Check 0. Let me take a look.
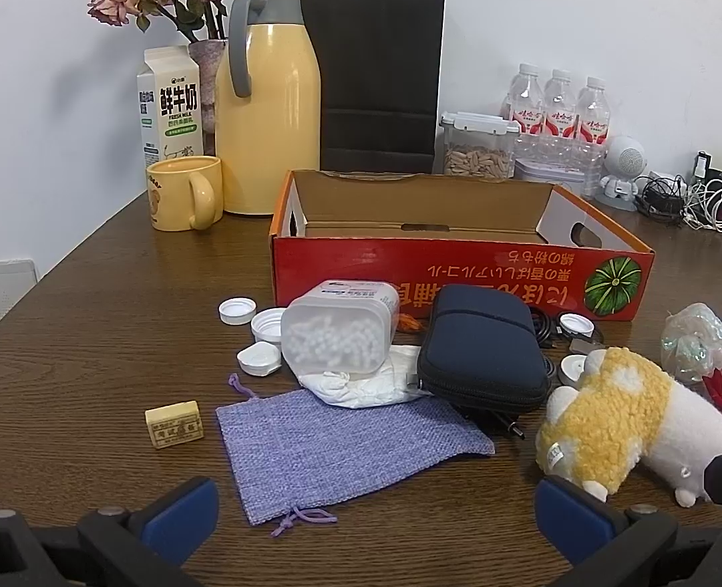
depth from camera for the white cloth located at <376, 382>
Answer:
Roughly 30.1cm.
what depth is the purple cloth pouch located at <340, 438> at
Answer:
The purple cloth pouch located at <340, 438> sits about 26.9cm away.
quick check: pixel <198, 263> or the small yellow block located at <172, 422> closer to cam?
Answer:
I'd say the small yellow block located at <172, 422>.
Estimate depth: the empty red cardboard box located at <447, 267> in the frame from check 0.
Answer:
About 38.3cm.
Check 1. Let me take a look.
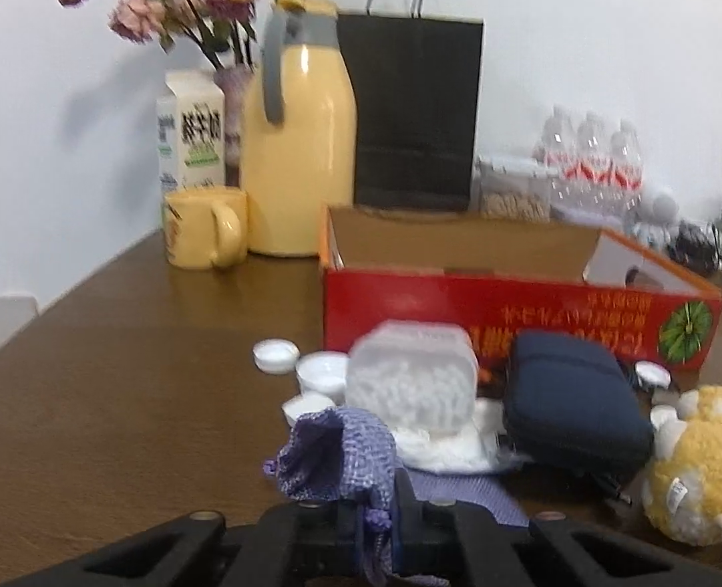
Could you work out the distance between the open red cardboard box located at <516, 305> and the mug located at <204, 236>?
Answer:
The distance is about 34.7cm.
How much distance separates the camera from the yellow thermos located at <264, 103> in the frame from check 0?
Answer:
About 57.5cm.
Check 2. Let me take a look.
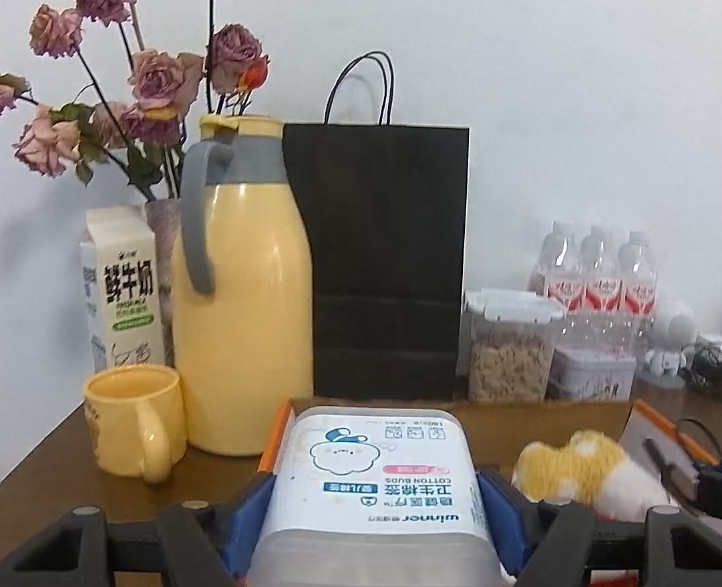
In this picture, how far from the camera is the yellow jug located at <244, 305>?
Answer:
Around 42.8cm.
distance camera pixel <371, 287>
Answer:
About 57.7cm.
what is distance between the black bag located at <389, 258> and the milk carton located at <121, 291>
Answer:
Somewhere around 30.2cm.
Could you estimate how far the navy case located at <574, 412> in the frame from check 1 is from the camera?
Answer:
Maybe 20.1cm.
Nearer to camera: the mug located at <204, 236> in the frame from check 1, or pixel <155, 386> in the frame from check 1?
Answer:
It looks like pixel <155, 386> in the frame from check 1 is nearer.
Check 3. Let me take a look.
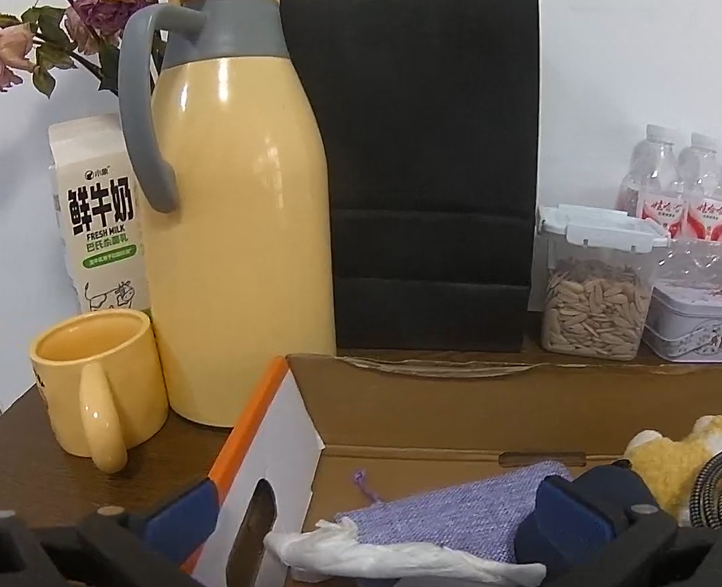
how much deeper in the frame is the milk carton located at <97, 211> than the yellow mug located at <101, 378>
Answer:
Roughly 11.4cm.
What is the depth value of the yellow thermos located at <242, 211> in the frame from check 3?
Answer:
Around 30.0cm.
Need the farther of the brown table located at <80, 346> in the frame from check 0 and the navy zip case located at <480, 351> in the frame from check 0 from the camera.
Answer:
It's the brown table.
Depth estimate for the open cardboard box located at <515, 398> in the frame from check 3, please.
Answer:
About 28.0cm.
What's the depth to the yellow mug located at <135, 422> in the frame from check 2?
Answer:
It's about 38.0cm away.
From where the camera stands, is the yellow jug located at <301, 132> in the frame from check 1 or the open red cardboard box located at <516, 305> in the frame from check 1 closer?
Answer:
Pretty sure it's the open red cardboard box.
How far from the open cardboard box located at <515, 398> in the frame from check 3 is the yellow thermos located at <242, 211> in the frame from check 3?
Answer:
It's about 20.0cm.
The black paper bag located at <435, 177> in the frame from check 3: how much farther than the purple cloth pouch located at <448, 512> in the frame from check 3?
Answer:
I'd say 17.5cm.
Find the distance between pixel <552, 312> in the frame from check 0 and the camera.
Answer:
Estimated at 41.0cm.
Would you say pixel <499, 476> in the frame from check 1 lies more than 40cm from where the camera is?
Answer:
No.
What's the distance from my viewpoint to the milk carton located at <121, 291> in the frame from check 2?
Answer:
About 49.9cm from the camera.
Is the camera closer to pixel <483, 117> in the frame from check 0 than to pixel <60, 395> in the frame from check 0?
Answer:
No.
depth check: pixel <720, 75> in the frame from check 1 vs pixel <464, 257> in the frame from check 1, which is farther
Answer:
That's pixel <720, 75> in the frame from check 1.
